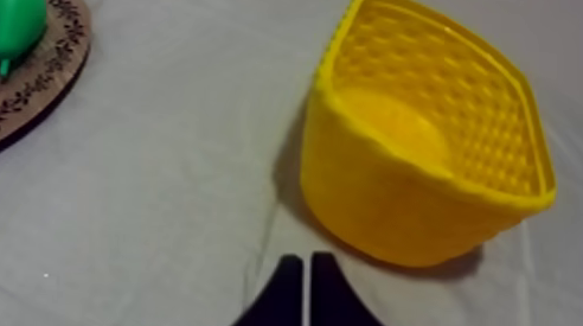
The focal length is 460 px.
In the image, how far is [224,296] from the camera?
0.889 ft

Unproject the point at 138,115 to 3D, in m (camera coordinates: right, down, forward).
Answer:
(-0.120, -0.037, 0.344)

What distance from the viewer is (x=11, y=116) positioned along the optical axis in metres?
0.290

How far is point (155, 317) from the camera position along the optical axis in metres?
0.248

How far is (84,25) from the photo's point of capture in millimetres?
374

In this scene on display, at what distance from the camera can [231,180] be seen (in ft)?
1.089

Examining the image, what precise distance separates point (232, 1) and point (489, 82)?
11.48 inches

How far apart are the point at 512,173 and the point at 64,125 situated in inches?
13.68

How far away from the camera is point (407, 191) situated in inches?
9.98

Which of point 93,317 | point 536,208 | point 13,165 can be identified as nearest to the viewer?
point 93,317

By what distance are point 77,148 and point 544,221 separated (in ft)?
1.410

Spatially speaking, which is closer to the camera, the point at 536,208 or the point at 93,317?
the point at 93,317

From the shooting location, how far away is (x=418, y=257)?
301 mm

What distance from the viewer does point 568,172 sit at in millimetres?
491

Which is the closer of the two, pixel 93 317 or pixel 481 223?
pixel 93 317

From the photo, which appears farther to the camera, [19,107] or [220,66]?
[220,66]

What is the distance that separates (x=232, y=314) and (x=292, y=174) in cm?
12.6

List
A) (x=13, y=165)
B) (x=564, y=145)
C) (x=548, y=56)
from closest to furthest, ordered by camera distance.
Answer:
(x=13, y=165)
(x=564, y=145)
(x=548, y=56)

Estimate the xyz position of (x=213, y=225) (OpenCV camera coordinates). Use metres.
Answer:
(-0.052, 0.042, 0.303)

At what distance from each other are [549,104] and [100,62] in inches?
23.11

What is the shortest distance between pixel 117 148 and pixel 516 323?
0.334 meters

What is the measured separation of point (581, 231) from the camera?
42.5 cm

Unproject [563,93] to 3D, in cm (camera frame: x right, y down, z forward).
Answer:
(43.4, -11.3, 64.0)
